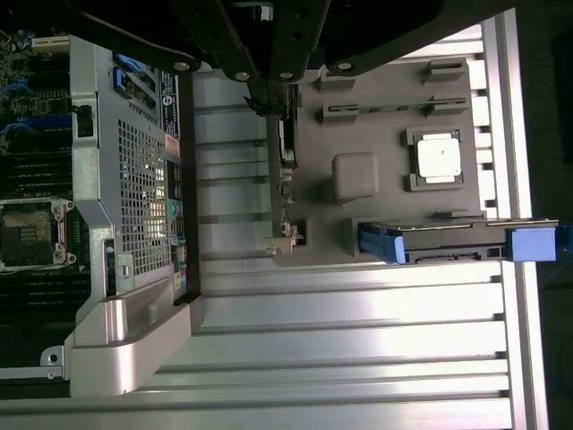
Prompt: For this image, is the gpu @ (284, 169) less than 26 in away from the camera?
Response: yes

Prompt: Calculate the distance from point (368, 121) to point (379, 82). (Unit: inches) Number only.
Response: 1.7

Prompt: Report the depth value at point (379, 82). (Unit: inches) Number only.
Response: 14.7

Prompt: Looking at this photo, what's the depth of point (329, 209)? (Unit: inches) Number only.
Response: 14.7

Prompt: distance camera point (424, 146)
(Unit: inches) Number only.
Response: 14.0

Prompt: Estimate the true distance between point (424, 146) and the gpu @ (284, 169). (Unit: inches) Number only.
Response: 6.1

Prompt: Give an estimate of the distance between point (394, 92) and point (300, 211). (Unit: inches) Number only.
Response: 6.3

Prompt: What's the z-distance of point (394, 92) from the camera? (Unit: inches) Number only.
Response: 14.6

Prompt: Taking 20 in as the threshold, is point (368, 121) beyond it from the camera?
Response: no

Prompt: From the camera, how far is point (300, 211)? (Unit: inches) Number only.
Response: 14.7

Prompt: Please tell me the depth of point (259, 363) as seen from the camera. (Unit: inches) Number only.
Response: 14.8

